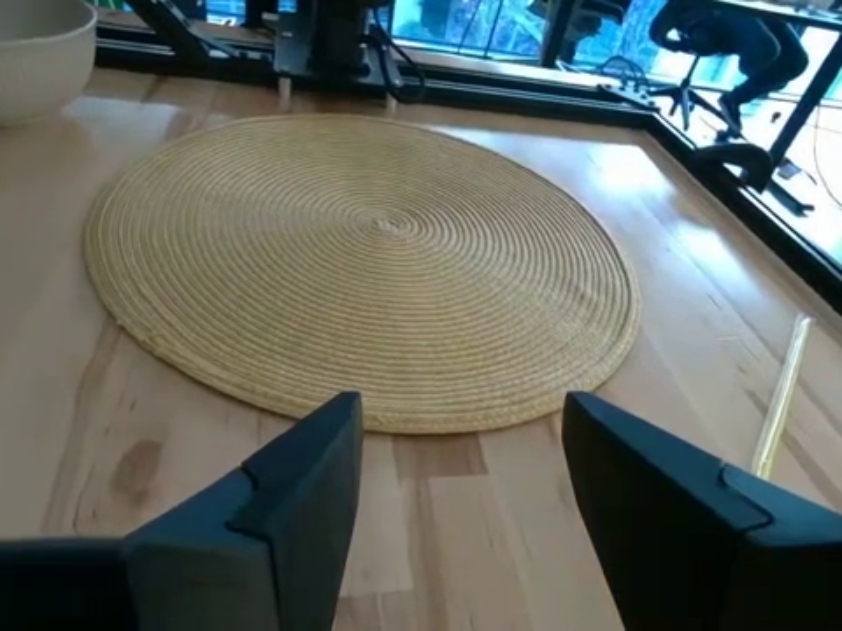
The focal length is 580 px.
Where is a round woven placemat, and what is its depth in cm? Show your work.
Location: (330, 253)
Edge pixels: (88, 226), (637, 317)
Span in pixels = sqrt((637 - 88)^2 + (317 - 226)^2) = 556 px
Actual span ≈ 33.3 cm
Distance from the camera = focal length * actual span / span in pixels = 580 * 33.3 / 556 = 34.7 cm
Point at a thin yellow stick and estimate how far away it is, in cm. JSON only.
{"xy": [786, 384], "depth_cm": 34.3}
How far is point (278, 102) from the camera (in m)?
0.515
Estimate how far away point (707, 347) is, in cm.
35.4
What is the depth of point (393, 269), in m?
0.351
